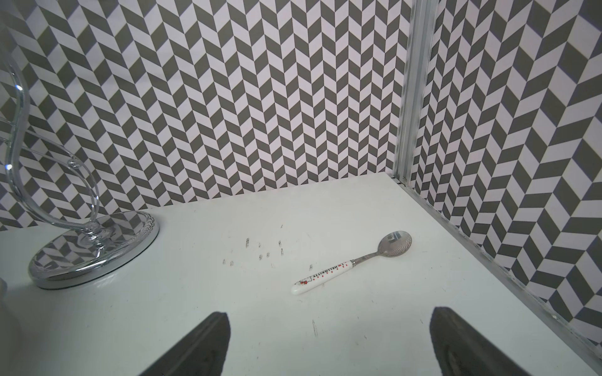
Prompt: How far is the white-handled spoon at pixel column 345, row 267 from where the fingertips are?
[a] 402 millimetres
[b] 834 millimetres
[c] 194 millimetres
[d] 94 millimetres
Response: [c] 194 millimetres

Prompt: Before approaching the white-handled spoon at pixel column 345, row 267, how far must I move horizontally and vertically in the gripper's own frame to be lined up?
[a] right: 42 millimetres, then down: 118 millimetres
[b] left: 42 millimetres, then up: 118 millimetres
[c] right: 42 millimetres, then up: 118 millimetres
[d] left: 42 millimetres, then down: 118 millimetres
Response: [a] right: 42 millimetres, then down: 118 millimetres

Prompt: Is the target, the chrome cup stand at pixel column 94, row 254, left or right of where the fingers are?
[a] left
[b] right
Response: [a] left

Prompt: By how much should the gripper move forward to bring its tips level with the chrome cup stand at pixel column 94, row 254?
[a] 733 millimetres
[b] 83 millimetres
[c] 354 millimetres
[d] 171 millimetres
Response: [d] 171 millimetres

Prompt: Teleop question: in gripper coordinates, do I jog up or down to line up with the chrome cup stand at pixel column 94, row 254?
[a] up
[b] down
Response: [b] down

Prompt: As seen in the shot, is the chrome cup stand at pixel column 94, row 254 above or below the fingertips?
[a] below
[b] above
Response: [b] above

